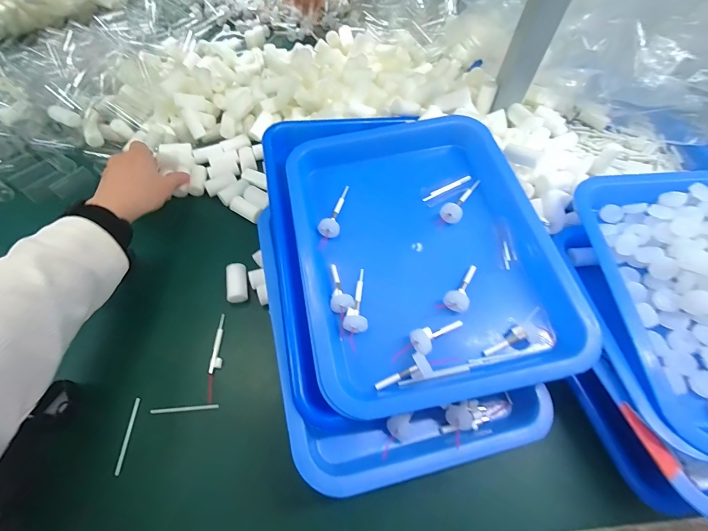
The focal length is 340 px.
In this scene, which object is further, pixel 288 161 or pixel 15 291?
pixel 288 161

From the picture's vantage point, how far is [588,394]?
30.4cm

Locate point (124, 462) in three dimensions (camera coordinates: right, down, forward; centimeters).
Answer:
(-19.5, 16.6, 28.3)

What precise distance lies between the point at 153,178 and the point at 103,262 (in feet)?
0.41

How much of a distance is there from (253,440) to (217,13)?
0.80m

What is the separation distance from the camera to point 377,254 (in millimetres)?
340

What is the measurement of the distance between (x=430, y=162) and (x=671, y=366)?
0.28 m

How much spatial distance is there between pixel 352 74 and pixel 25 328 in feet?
1.49

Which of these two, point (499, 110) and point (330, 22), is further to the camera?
point (330, 22)

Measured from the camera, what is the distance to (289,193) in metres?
0.34

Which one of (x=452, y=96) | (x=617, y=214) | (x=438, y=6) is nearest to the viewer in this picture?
(x=617, y=214)

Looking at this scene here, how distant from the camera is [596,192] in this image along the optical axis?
0.37 meters

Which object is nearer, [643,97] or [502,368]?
[502,368]

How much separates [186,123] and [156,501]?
1.447ft

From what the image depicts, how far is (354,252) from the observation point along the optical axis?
13.27 inches

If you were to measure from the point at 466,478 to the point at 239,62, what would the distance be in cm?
64.8

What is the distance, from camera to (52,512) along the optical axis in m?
0.26

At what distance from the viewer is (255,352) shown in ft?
1.13

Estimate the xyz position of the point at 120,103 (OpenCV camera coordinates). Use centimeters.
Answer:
(-34.0, -23.6, 47.5)

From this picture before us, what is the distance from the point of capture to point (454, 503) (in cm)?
29.6

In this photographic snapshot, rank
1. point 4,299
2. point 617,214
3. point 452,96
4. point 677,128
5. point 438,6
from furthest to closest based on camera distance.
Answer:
point 438,6 > point 677,128 > point 452,96 > point 617,214 > point 4,299

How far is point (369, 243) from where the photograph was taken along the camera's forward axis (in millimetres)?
343

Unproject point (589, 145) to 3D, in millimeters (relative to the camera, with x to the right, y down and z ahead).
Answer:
(334, -173, 501)
